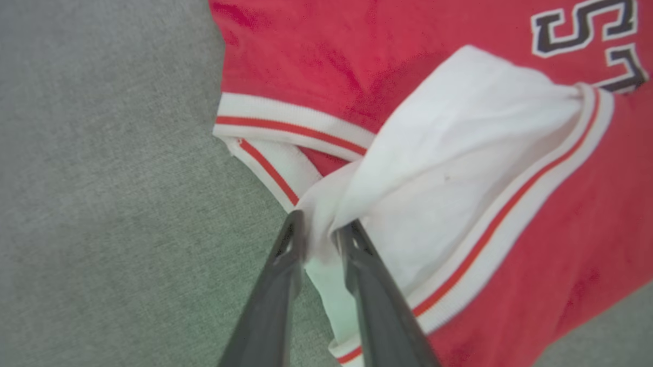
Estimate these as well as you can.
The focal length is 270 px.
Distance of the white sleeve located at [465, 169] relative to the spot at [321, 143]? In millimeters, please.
Just about 63 millimeters.
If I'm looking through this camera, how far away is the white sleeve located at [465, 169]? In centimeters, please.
Estimated at 11.3 centimeters.
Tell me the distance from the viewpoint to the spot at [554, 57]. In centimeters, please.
Looks like 12.6 centimeters.
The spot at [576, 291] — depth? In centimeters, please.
I'd estimate 12.0 centimeters.
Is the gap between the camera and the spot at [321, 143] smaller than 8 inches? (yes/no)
Yes.
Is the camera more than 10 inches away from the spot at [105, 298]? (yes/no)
No.
